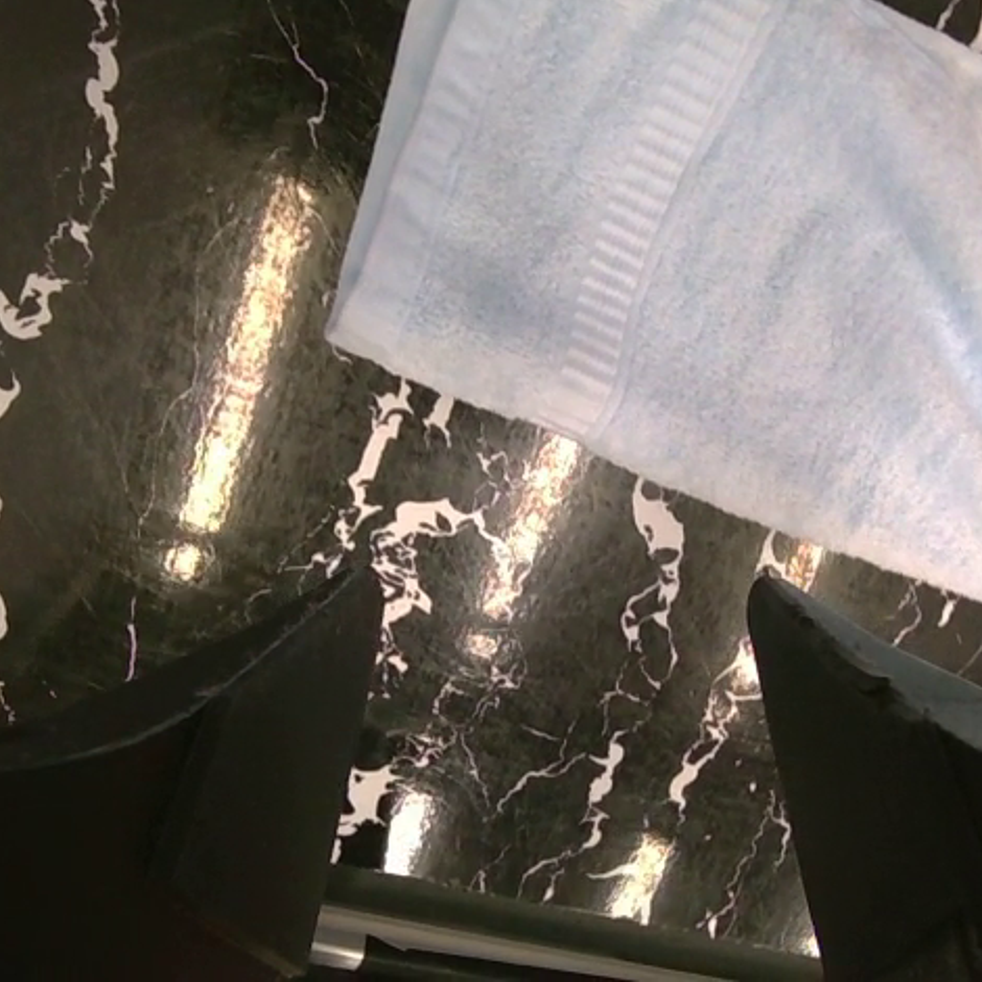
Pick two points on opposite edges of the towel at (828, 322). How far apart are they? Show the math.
Real size ~ 16.0 cm
Opposite edges: (758, 519), (932, 31)
Size in the image = sqrt((932 - 758)**2 + (519 - 31)**2) = 518 px
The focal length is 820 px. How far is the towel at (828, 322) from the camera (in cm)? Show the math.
Depth = focal length * real size / size in the image = 820 * 16.0 / 518 = 25.3 cm
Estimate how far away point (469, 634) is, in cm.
29.3
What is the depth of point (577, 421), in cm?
24.8
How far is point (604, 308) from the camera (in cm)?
24.4
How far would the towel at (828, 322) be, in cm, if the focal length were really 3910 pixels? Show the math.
Depth = focal length * real size / size in the image = 3910 * 16.0 / 518 = 120.8 cm
